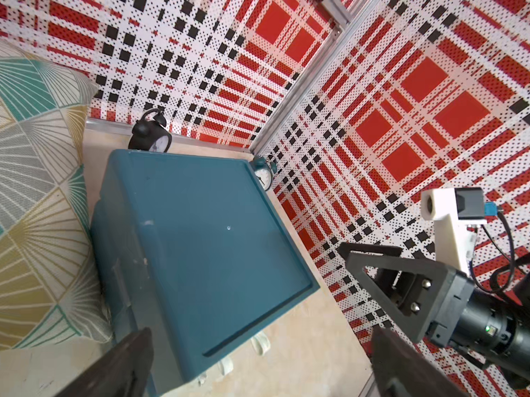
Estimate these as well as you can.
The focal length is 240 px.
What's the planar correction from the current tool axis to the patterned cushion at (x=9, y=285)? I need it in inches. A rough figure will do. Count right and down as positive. (-9, 3)
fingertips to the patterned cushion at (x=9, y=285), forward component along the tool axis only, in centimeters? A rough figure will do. 10
